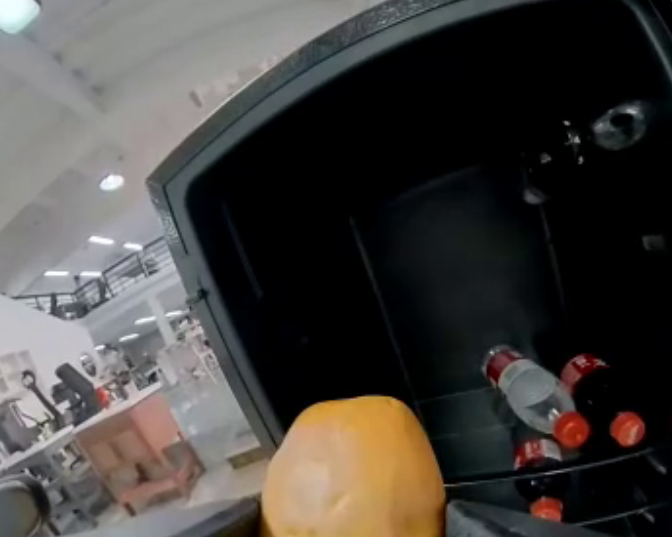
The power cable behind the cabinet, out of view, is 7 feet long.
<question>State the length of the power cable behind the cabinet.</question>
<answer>The power cable is 7 feet long.</answer>
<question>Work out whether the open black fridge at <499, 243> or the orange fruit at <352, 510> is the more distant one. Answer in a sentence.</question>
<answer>Between the open black fridge at <499, 243> and the orange fruit at <352, 510>, the greater distance from the camera belongs to the open black fridge.</answer>
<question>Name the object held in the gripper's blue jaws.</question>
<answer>The jaws are dark, not blue; they hold a yellow-orange fruit-like object.</answer>
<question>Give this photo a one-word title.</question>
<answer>Fridge</answer>
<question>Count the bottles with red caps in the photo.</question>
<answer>Three bottles</answer>
